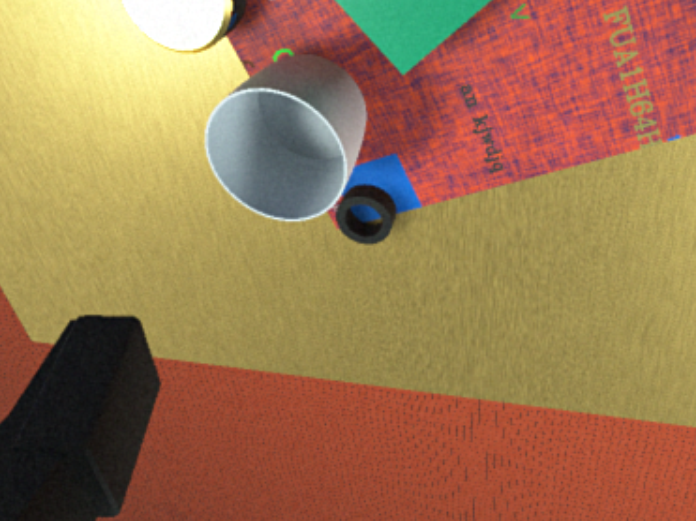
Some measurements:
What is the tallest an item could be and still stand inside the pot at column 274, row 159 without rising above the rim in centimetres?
7.6 cm
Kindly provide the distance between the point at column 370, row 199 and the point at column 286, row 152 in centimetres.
7.9 cm
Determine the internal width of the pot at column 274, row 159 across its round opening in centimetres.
9.9 cm
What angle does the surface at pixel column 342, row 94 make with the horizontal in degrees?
84 deg
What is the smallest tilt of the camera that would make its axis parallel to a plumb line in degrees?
42 deg
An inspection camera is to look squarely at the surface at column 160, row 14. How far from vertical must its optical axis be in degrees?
0 deg
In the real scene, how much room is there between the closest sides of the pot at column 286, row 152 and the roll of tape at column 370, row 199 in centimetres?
2.6 cm
